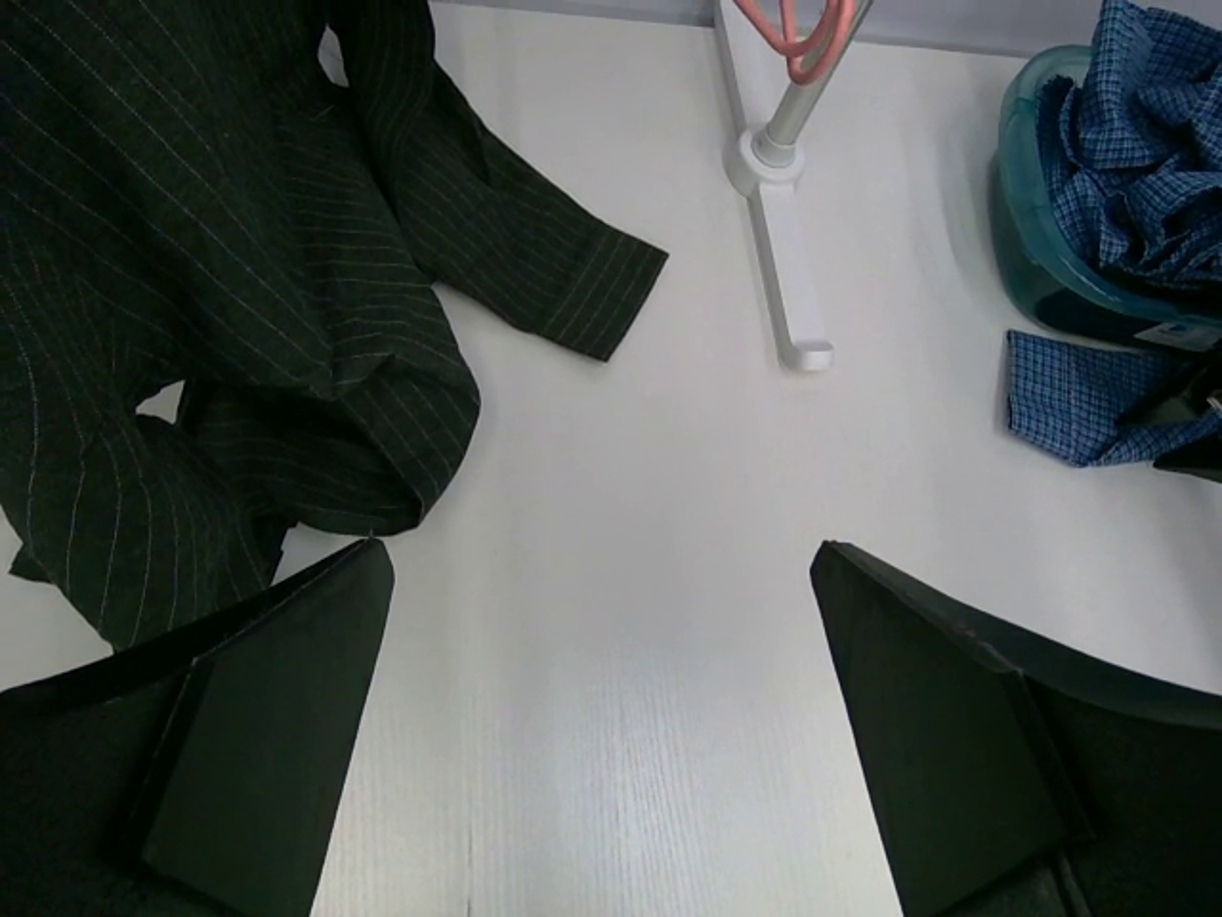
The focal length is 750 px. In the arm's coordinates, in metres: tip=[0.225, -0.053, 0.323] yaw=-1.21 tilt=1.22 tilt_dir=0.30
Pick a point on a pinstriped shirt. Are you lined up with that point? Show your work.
Pinstriped shirt: pixel (235, 224)
Where the gripper would land if lowered vertically: (512, 676)
Offset right in the picture ≈ -0.123 m
Offset up in the picture ≈ 0.142 m
Picture right, in the arm's axes = (cos(yaw), sin(yaw)) = (cos(-1.21), sin(-1.21)) = (0.353, -0.936)
Picture up, in the arm's axes = (-sin(yaw), cos(yaw)) = (0.936, 0.353)
Move = offset right × picture right + offset up × picture up = -0.123 × (0.353, -0.936) + 0.142 × (0.936, 0.353) = (0.089, 0.165) m
Target = tip + move = (0.225, -0.053) + (0.089, 0.165) = (0.314, 0.112) m
Length of the move = √(0.089² + 0.165²) = 0.187 m
Lined up (within 0.02 m)? 0.187 ≥ 0.02, so no
